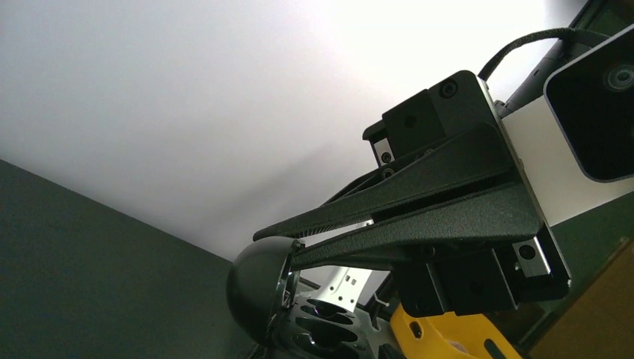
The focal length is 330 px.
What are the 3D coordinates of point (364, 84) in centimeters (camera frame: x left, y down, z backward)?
(-9.2, -20.2, -66.9)

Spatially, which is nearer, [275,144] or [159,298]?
[159,298]

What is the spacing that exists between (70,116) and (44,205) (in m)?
0.182

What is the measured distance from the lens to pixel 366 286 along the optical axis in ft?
2.734

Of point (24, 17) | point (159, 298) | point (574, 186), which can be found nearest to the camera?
point (574, 186)

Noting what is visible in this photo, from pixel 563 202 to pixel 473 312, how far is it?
5.8 centimetres

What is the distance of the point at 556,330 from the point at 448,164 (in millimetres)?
3953

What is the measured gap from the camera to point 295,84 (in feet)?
2.160

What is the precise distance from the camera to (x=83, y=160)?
2.168ft

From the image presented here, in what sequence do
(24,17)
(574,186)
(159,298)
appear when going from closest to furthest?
(574,186) → (159,298) → (24,17)

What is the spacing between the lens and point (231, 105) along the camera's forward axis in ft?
2.165

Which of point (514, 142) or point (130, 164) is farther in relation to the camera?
point (130, 164)

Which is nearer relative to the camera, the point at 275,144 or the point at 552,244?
the point at 552,244

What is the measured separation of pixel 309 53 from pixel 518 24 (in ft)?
1.404

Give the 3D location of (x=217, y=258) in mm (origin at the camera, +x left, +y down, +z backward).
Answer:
(222, 165, -704)

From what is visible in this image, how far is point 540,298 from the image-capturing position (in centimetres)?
13.2

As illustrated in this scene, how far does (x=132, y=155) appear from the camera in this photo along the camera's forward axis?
66.9cm

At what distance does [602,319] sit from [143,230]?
3694 mm

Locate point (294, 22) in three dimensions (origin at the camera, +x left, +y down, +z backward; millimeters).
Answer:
(49, -306, -619)

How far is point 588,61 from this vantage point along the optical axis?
0.343 feet

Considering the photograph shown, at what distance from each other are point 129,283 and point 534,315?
3830 mm

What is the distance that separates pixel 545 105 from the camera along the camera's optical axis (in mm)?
119

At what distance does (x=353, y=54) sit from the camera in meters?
0.648
